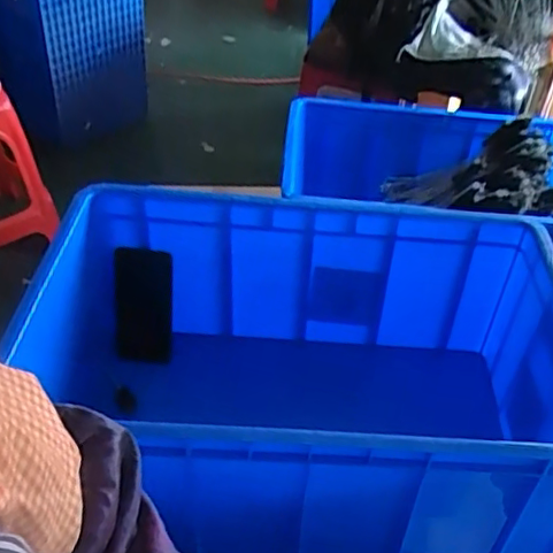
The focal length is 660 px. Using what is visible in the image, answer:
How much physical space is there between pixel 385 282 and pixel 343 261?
0.070 meters

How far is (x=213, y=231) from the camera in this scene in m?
0.935

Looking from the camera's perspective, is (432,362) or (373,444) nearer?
(373,444)

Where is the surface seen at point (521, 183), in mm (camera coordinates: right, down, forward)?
(468, -173, 1265)

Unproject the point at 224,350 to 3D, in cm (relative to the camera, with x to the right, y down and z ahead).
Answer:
(-8.1, 12.0, 105.0)

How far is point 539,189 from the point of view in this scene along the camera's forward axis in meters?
1.303

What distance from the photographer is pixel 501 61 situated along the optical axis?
162.5cm

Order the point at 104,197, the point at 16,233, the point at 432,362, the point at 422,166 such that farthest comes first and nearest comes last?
the point at 16,233 > the point at 422,166 > the point at 432,362 > the point at 104,197

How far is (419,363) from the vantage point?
40.00 inches

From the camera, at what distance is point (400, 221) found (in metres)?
0.908

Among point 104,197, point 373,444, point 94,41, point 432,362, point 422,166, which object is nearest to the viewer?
point 373,444

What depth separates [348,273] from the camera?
0.967m

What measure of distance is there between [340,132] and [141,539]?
139.2 centimetres

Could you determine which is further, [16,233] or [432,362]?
[16,233]

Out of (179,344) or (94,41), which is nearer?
(179,344)

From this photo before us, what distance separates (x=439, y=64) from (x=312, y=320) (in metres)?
0.984

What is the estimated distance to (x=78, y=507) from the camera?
13.83 inches

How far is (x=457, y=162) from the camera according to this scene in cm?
160.8

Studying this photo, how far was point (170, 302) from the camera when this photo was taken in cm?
98.3

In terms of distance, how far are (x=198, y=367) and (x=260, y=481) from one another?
1.462ft

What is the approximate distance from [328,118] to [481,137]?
36.5 centimetres

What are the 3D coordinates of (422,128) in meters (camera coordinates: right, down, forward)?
(0.347, -0.340, 1.603)

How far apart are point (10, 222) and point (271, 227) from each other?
137.2 cm
